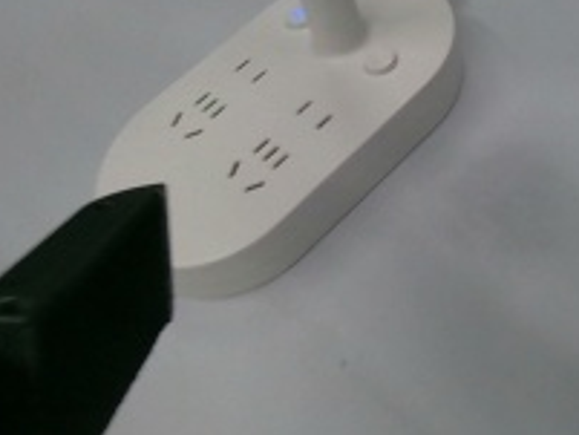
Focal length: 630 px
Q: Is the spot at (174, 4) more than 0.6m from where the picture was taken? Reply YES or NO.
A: NO
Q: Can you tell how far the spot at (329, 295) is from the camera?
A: roughly 0.244m
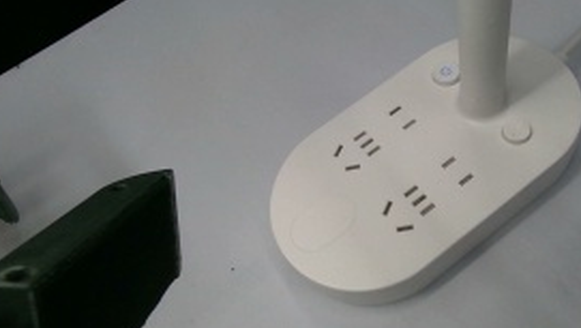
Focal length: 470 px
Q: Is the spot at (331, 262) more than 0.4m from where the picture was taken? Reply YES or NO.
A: NO
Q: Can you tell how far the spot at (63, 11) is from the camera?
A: roughly 0.505m
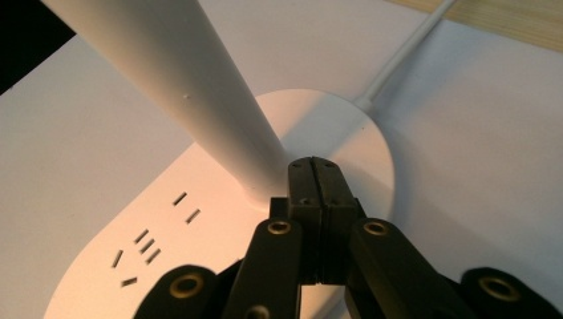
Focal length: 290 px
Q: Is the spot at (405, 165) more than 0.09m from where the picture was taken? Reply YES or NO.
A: YES
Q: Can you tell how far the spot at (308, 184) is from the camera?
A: roughly 0.082m
